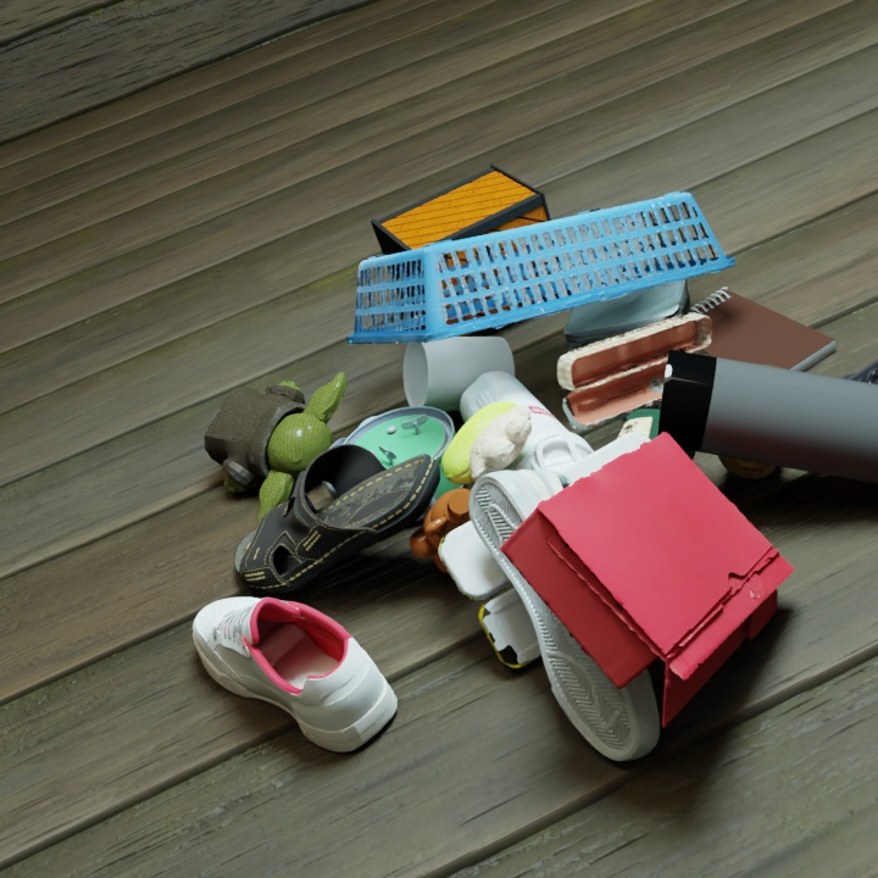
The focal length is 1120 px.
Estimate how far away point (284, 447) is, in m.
1.175
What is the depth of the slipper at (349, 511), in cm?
103.7
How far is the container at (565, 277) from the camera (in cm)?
118.9
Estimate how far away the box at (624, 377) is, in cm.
107.4
